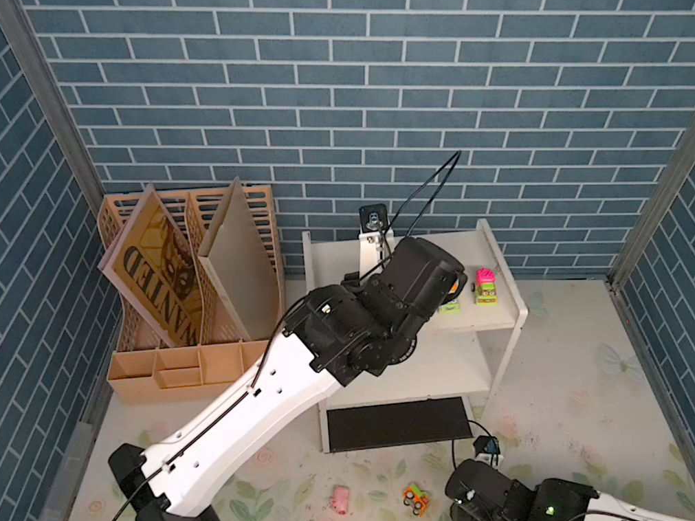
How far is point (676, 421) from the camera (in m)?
1.047
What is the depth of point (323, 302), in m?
0.460
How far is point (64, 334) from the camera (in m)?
0.971
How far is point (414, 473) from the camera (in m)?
0.923
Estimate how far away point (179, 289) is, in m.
1.034
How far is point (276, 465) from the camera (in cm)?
93.1
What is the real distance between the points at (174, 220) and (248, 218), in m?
0.147
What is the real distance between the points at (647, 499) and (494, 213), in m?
0.636
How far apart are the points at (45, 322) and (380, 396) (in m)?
0.624
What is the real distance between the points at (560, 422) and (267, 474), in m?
0.573
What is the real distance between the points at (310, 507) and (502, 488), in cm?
39.1
